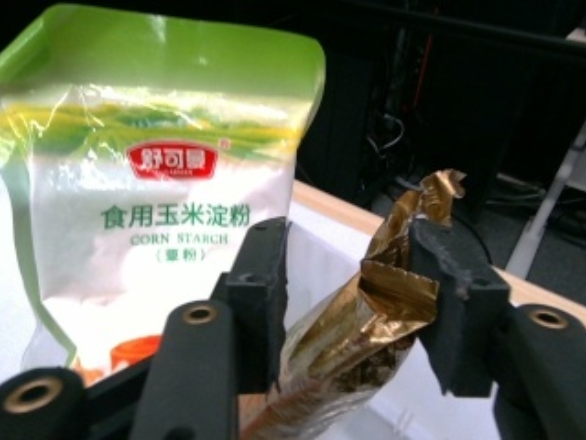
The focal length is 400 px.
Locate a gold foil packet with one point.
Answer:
(352, 340)

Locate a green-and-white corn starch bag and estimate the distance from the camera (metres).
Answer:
(151,173), 0.189 metres

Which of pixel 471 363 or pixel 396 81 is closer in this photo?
pixel 471 363

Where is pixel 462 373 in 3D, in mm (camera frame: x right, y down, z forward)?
(32, 29, 74)

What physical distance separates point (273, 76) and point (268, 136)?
0.101ft

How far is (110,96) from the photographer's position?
18.1 cm

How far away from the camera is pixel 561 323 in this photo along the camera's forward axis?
0.063m

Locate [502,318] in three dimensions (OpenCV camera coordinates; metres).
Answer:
(0.038, 0.018, 0.070)

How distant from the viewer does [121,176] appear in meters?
0.183

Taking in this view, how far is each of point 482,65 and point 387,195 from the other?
2.095 feet

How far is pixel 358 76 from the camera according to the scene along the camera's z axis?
1223mm

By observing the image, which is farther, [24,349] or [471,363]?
[24,349]

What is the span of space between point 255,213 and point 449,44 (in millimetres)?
1567

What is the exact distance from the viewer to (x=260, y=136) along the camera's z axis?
7.92 inches

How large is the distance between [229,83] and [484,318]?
0.537ft

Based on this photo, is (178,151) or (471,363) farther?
(178,151)

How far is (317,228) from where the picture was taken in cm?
38.4

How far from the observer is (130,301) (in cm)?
19.3

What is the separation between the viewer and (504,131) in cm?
118.0
